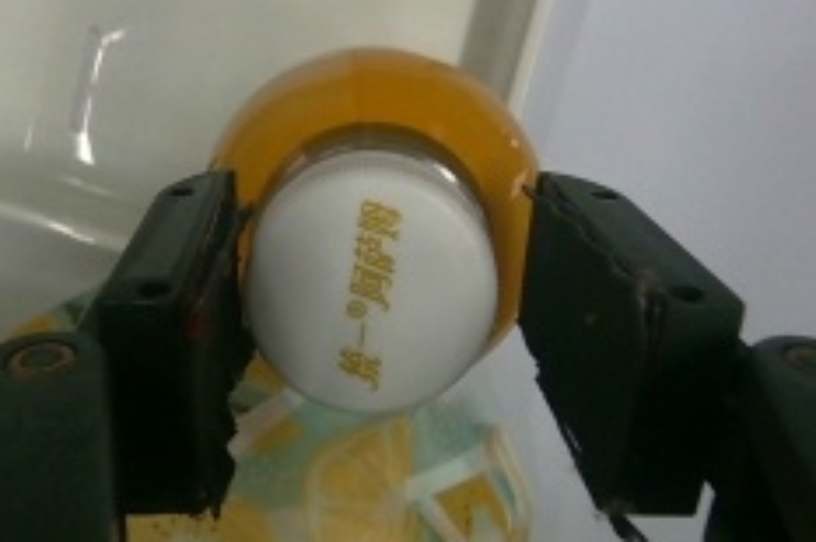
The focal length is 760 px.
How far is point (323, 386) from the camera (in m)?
0.10
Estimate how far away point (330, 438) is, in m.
0.21
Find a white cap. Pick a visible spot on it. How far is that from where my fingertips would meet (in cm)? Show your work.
Where the fingertips would meet: at (379, 260), depth ≈ 11.4 cm
White cap: at (369, 288), depth ≈ 9.3 cm
Forward = object depth - fingertip depth = 9.3 - 11.4 = -2.1 cm
Right of the fingertips ≈ -0.3 cm
Down from the fingertips ≈ 0.2 cm
Total distance = √(forward² + right² + down²) = √((-2.1)² + (-0.3)² + 0.2²) = 2.1 cm
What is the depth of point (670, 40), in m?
0.24
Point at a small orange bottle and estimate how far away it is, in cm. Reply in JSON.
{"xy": [372, 148], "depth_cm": 9.3}
